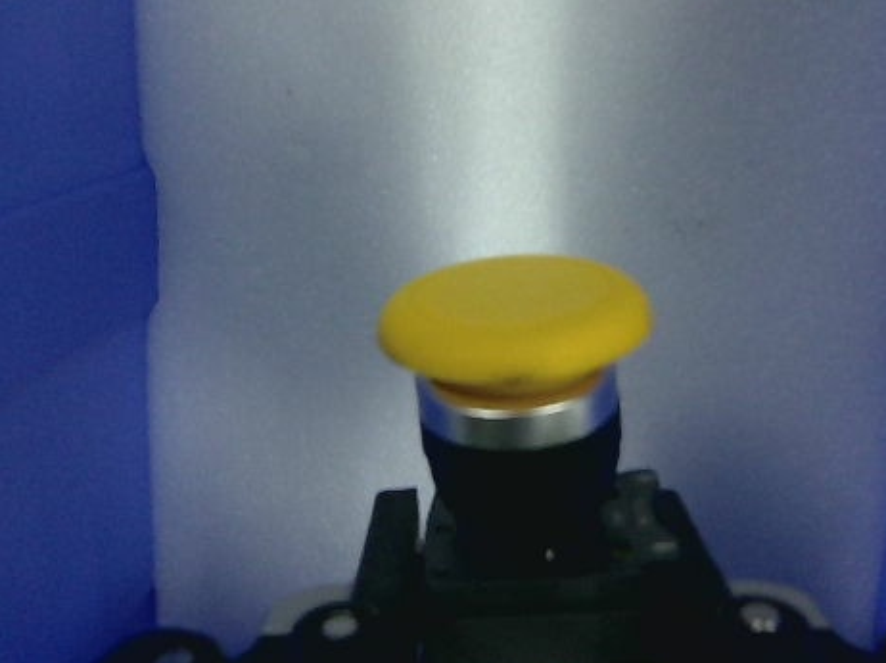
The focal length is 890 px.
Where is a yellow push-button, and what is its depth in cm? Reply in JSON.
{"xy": [514, 328], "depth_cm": 12.5}
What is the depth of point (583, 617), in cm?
11.2
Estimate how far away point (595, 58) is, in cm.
19.6
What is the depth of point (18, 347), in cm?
16.0
